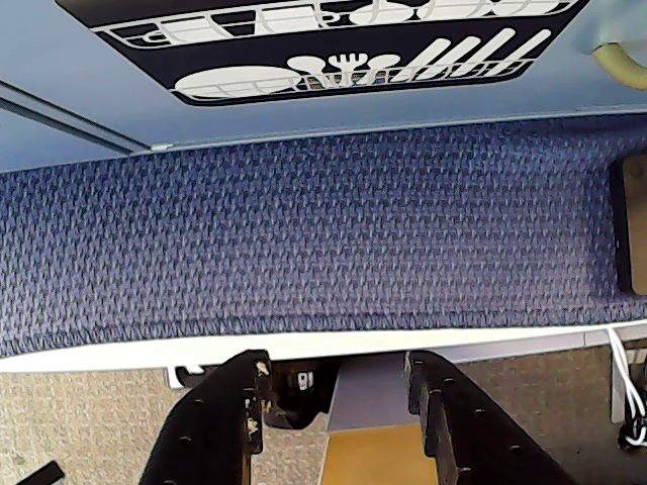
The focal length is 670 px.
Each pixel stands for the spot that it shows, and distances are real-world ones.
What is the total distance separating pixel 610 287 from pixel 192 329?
0.182 metres

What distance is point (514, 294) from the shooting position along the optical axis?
283mm

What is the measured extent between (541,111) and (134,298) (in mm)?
189

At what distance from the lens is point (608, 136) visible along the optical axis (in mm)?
273

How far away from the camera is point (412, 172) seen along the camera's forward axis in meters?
0.276

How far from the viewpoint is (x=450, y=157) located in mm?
275

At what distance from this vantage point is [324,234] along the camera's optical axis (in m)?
0.278

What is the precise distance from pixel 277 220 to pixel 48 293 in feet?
0.349

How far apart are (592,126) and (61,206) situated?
0.228 metres

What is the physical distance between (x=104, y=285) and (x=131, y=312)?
0.054 feet

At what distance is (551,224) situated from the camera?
0.915ft

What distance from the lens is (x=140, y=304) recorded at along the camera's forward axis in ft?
0.926

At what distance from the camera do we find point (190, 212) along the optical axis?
0.909 feet

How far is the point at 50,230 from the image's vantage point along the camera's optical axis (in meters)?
0.278

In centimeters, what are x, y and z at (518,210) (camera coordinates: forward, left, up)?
(27.8, -7.2, 1.2)

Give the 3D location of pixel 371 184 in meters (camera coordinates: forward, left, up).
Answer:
(0.276, -0.010, 0.023)

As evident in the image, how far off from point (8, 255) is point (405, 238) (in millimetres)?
172

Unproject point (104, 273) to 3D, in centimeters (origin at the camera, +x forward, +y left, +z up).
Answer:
(28.0, 10.4, -1.5)
